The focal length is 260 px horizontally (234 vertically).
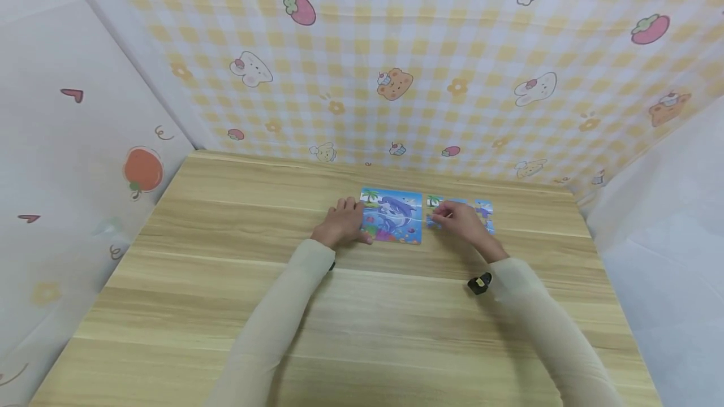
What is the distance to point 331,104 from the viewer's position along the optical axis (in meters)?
0.53

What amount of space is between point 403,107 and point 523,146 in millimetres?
293

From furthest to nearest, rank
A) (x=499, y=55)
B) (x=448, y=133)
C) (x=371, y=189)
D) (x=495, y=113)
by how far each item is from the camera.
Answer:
(x=371, y=189)
(x=448, y=133)
(x=495, y=113)
(x=499, y=55)

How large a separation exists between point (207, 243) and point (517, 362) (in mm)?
632

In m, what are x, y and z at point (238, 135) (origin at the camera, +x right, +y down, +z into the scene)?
(-0.302, -0.179, 0.624)

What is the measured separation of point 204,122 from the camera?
1.969 ft

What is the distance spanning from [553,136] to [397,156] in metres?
0.33

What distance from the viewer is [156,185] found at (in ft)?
1.93

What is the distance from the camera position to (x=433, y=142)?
60.0cm

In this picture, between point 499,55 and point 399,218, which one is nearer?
point 499,55

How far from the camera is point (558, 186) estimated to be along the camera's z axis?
689 millimetres

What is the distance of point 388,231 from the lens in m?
0.58

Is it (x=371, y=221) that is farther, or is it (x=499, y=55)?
(x=371, y=221)

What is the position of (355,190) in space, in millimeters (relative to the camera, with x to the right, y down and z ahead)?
(-27, -36, 643)

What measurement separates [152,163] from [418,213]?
0.60 meters

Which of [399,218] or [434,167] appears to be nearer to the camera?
[399,218]

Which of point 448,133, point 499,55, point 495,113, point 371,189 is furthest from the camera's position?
point 371,189

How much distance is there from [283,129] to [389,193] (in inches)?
11.65

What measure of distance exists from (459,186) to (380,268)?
0.32m

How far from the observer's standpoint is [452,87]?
0.49m

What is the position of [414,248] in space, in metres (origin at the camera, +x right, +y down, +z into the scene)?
(0.103, 0.108, 0.565)

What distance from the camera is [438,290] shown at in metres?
0.53

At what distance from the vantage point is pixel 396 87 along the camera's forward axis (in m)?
0.49
